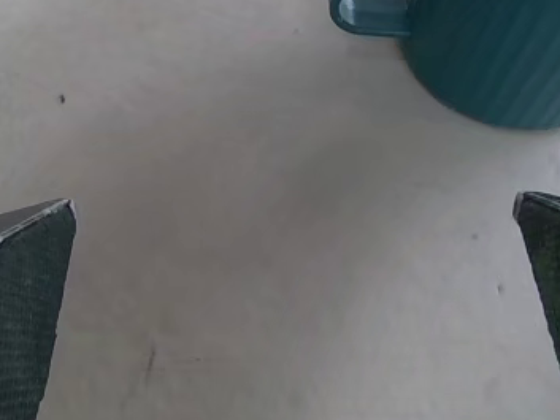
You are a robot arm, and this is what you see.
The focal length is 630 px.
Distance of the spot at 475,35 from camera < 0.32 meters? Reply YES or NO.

YES

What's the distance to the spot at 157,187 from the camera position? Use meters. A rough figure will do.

0.18 meters

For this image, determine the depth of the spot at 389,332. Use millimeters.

164 millimeters

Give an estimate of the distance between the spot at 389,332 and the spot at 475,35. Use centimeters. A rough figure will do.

8 centimeters

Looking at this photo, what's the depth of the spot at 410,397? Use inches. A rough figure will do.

6 inches

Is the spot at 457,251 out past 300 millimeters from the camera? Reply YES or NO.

NO

